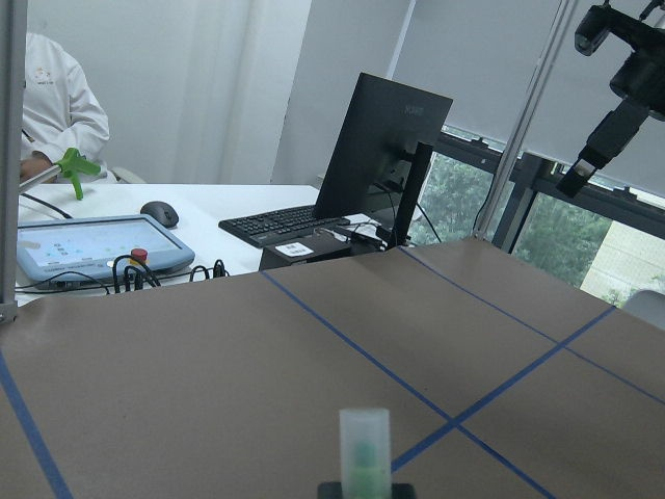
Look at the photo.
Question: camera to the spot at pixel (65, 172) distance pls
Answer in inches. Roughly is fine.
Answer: It's about 43 inches away.

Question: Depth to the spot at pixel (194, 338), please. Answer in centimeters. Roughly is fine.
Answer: About 60 centimeters.

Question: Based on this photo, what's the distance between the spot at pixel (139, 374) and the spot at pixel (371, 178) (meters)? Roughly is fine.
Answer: Roughly 0.76 meters in a straight line.

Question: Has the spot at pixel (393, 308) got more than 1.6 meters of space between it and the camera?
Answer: No.

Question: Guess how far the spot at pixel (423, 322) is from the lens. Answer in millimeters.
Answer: I'd estimate 812 millimeters.

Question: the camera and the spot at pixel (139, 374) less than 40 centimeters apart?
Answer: No.

